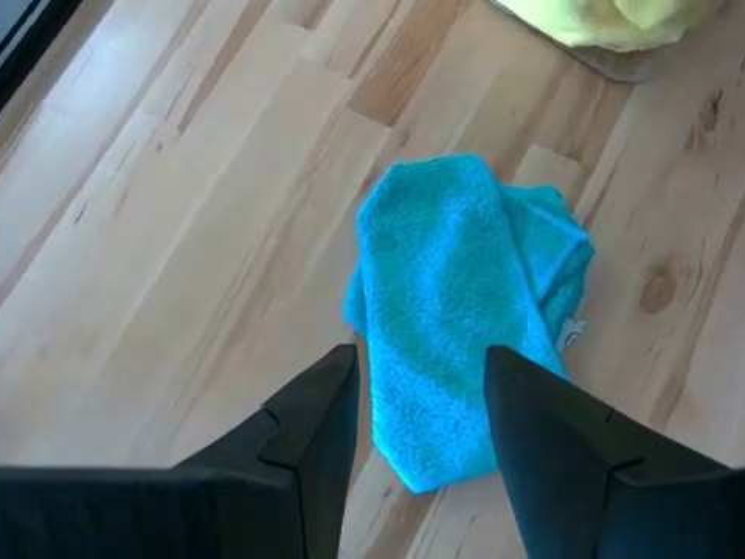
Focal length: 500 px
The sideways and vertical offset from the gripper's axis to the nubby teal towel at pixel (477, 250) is 0.045 m to the right and 0.027 m down.
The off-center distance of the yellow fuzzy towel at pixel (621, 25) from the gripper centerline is 0.140 m to the right.
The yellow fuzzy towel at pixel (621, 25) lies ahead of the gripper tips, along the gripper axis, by 0.255 m.
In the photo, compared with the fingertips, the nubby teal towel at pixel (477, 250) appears higher.
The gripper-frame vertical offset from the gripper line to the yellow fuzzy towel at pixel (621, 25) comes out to 0.102 m up.
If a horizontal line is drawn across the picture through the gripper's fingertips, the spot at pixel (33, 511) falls below it.
